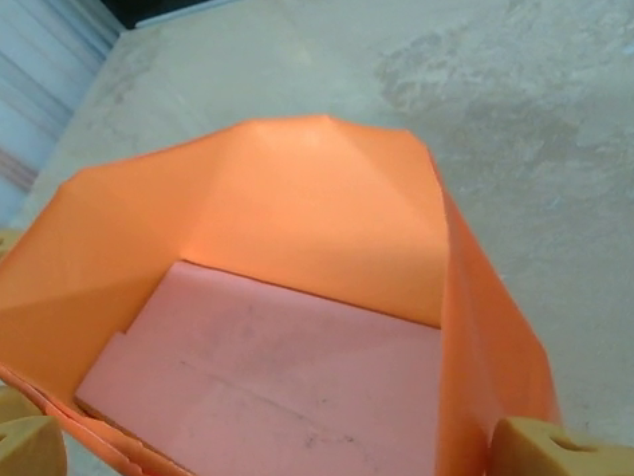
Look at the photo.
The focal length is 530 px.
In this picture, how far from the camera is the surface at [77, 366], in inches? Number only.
7.4

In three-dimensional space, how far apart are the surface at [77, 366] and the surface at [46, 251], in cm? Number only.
4.7

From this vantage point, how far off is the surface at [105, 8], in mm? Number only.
739

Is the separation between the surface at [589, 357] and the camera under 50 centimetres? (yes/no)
yes

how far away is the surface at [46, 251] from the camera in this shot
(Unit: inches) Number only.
6.7

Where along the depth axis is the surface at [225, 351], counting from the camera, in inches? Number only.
6.8

